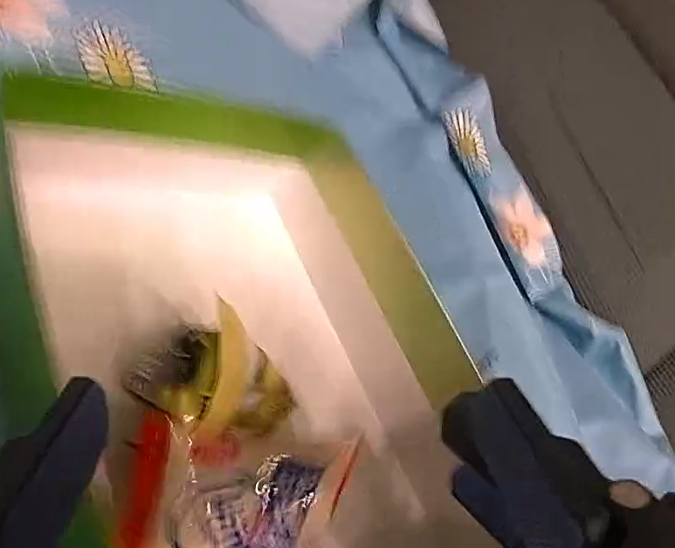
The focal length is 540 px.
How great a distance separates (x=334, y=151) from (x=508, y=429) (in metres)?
0.24

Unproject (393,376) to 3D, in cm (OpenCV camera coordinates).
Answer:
(3.1, 5.7, 29.3)

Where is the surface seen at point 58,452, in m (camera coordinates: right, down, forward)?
(-0.049, 0.033, 0.083)

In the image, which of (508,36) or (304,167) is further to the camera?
(508,36)

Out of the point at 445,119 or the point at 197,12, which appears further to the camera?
the point at 445,119

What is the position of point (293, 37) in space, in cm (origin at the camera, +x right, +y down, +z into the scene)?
(-4.3, -24.5, 51.8)

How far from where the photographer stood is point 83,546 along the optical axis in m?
0.12

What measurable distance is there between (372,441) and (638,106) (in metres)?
0.64

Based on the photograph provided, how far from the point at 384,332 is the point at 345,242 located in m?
0.06

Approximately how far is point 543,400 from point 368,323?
27.0 cm

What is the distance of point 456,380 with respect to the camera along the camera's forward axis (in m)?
0.27

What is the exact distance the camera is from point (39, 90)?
177 millimetres

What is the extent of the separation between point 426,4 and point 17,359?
0.59 metres

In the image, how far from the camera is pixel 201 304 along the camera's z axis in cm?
26.3

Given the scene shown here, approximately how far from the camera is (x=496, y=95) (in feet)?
2.05

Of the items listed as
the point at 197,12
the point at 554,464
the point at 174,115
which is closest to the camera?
the point at 554,464

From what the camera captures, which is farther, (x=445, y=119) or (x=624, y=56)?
(x=624, y=56)

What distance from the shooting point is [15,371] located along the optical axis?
15.0cm

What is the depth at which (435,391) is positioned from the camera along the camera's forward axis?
27.6 cm

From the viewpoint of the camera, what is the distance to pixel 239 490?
170 mm

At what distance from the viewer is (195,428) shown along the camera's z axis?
6.91 inches

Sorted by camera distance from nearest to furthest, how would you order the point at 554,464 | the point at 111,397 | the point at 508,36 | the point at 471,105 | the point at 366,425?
the point at 554,464
the point at 111,397
the point at 366,425
the point at 471,105
the point at 508,36

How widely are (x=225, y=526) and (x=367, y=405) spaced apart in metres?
0.15
